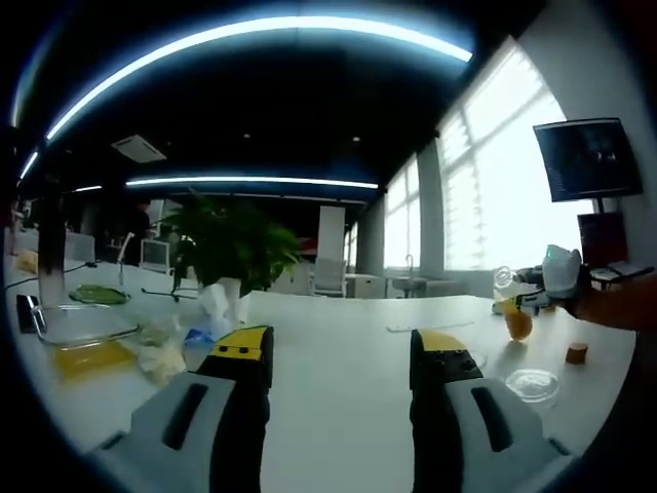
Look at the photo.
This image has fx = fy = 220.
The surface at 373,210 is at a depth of 535 cm.
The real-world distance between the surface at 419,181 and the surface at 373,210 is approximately 245 cm.
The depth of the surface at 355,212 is 589 cm.
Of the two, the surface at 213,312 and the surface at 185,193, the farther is the surface at 185,193.
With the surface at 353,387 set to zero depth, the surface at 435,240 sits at 213 cm.
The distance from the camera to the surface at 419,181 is 292 cm.
